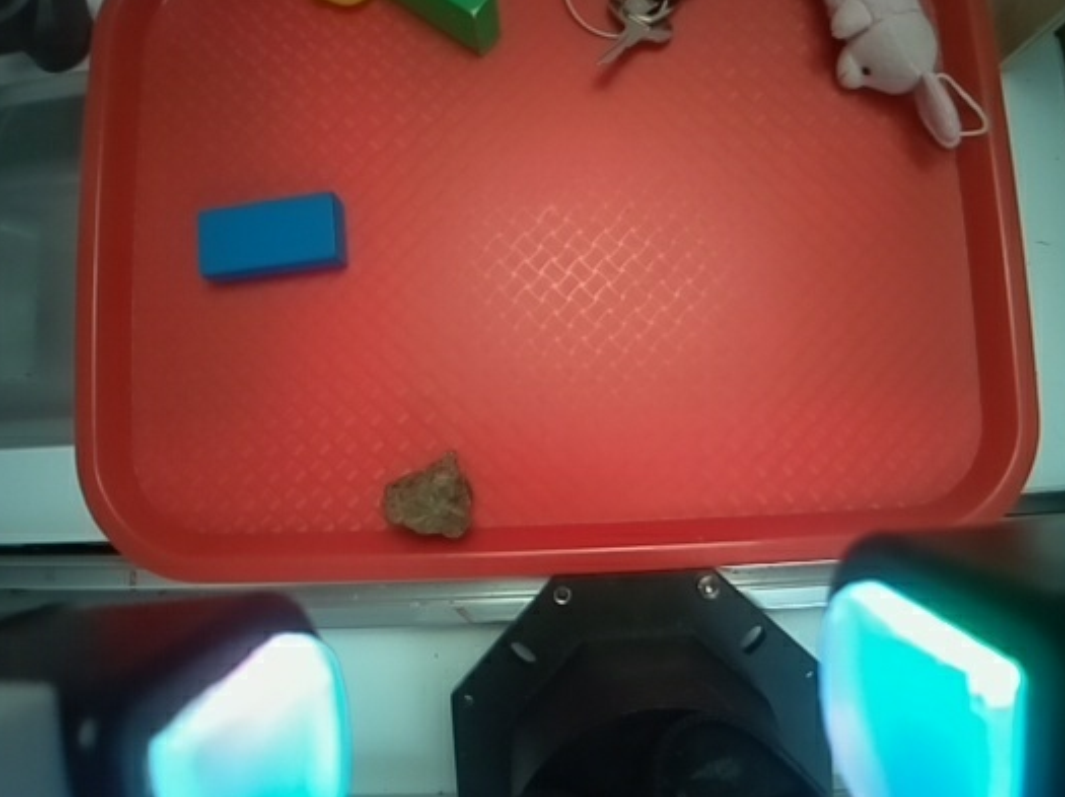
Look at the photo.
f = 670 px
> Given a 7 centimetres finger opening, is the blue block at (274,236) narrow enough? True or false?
true
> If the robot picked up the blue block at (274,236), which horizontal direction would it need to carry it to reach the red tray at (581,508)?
right
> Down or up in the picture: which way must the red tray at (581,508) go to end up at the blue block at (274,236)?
up
